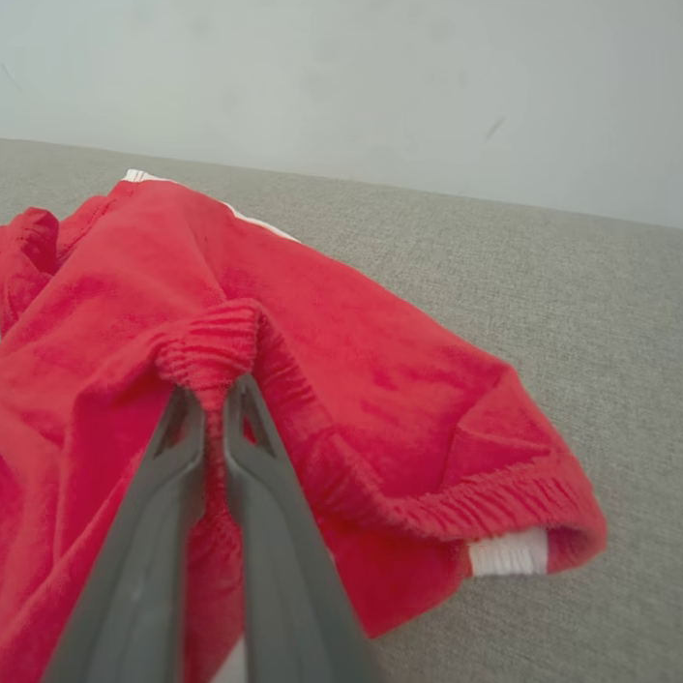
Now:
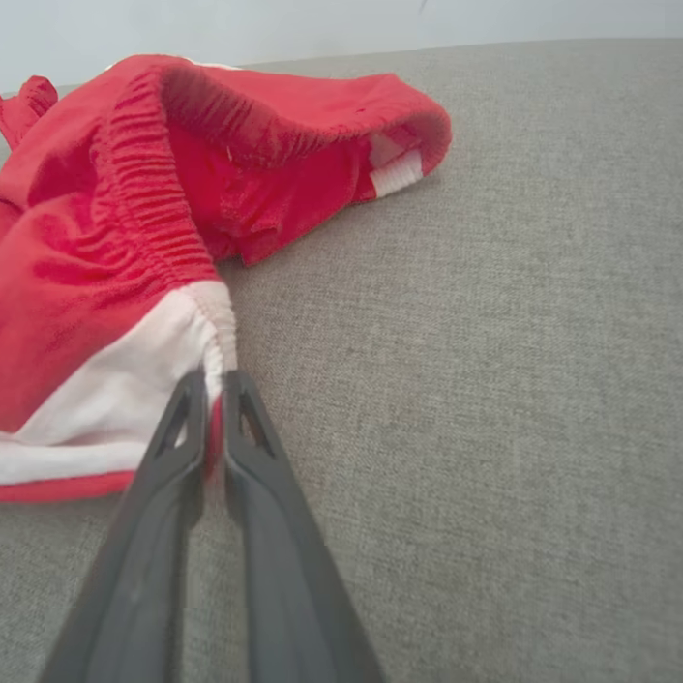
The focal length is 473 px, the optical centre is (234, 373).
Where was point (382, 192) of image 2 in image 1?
[478, 565]
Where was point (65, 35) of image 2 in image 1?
[94, 81]
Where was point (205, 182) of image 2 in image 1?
[229, 619]
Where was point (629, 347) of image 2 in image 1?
out of view
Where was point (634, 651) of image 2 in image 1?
out of view
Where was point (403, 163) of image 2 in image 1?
[518, 539]
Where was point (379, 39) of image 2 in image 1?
[442, 153]
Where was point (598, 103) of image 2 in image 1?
out of view
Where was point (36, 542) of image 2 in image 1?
out of view
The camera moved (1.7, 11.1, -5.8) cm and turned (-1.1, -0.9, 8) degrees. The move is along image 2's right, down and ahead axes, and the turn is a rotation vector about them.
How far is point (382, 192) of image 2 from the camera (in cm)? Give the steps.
In image 1: (478, 565)
Lens distortion: small
Corrected for the turn = (478, 565) rotated by (1.1, 0.9, -8) degrees = (510, 520)
Disparity in y = 520 - 192 = 328 px
Pixels from centre = 520 - 373 = 147 px
Depth = (focal length * move down - pixels from centre * move ahead) / disparity = (473 * 11.1 - 147 * (-5.8)) / 328 = (5250.3 - (-852.6)) / 328 = 6102.9 / 328 = 18.6 cm
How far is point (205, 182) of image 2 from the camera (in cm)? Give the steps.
In image 1: (229, 619)
Lens distortion: small
Corrected for the turn = (229, 619) rotated by (1.1, 0.9, -8) degrees = (270, 606)
Disparity in y = 606 - 182 = 424 px
Pixels from centre = 606 - 373 = 233 px
Depth = (focal length * move down - pixels from centre * move ahead) / disparity = (473 * 11.1 - 233 * (-5.8)) / 424 = (5250.3 - (-1351.4)) / 424 = 6601.7 / 424 = 15.6 cm
